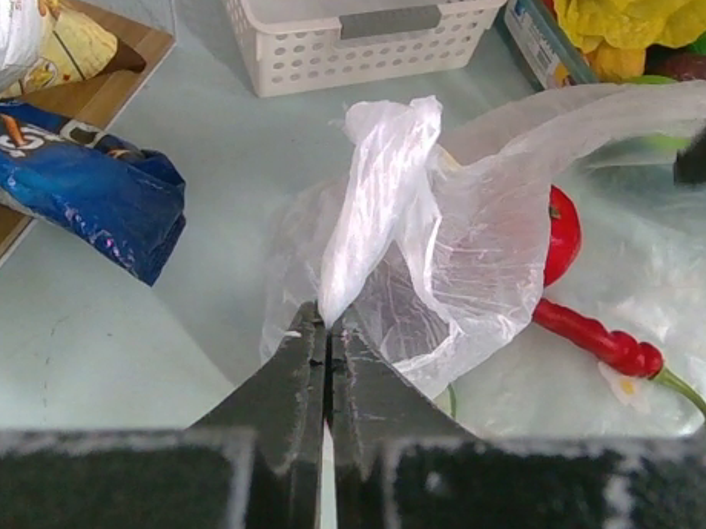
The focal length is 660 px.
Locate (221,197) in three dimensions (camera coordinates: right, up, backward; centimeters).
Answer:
(-9.6, 5.0, -47.9)

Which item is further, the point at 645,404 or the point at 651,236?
the point at 651,236

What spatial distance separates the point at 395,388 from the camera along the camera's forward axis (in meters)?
0.097

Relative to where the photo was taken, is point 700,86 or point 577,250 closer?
point 700,86

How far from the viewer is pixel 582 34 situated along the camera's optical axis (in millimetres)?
513

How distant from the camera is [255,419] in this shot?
0.084 m

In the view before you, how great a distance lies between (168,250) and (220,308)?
2.86 inches

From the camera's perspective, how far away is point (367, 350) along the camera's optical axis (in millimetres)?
114

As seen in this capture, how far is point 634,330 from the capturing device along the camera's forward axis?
0.470 m

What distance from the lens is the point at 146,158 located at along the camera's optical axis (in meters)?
0.438

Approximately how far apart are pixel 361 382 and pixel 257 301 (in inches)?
13.90

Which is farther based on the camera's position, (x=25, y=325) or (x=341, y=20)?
(x=341, y=20)

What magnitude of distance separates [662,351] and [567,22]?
0.837 ft

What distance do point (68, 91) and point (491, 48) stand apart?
0.364 m

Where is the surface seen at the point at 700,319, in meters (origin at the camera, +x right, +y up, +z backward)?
(0.253, -0.040, -0.487)

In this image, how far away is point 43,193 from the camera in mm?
331

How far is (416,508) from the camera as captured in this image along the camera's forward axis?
0.108 ft
